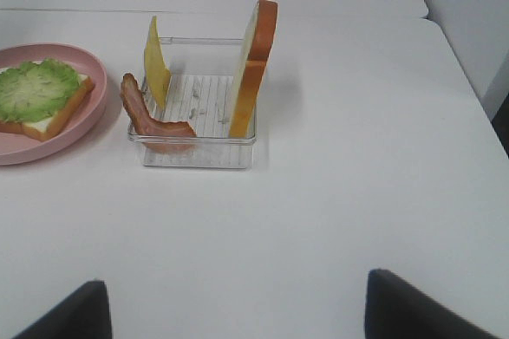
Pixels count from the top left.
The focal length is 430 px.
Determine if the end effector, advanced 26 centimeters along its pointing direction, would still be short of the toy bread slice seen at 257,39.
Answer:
Yes.
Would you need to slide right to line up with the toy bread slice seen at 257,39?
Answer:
Yes.
